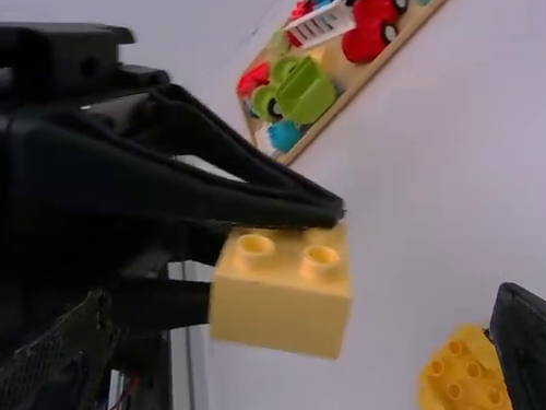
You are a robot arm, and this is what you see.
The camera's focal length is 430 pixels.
- Set the gripper width for the yellow block at 281,305: how wide is it in millimetres? Roughly is fine.
- 32 mm
